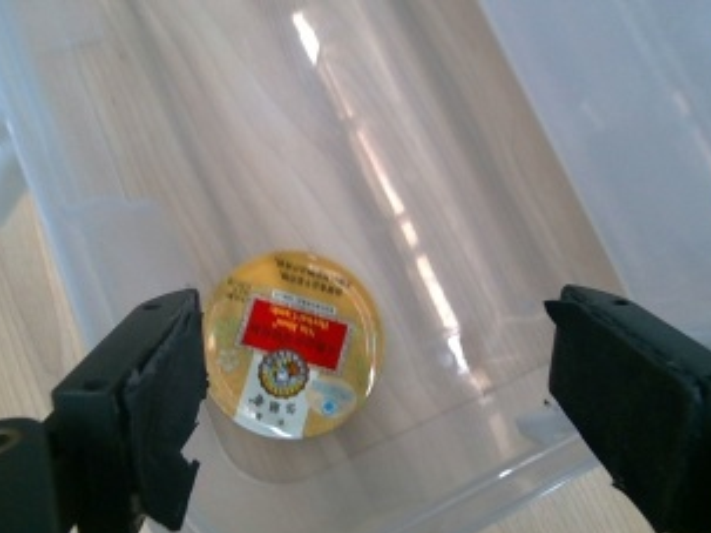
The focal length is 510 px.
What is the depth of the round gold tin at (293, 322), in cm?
18.7
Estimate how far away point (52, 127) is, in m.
0.219
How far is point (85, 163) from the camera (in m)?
0.218
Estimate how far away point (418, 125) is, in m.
0.242
